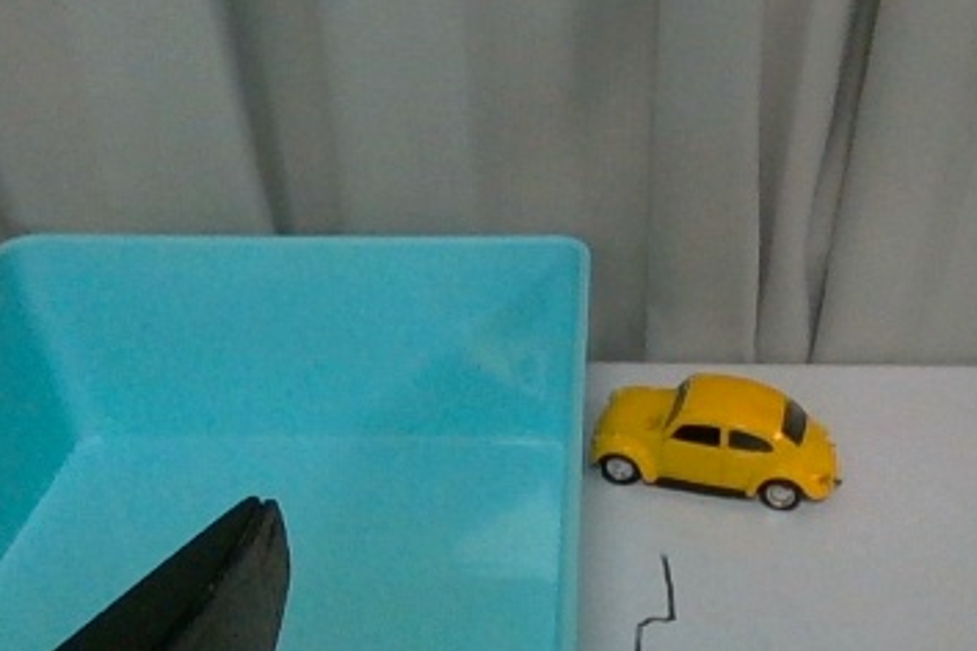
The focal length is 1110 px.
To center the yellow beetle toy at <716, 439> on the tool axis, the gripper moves 0.034 metres right and 0.218 metres down.
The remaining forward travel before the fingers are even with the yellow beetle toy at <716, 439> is 0.284 metres.
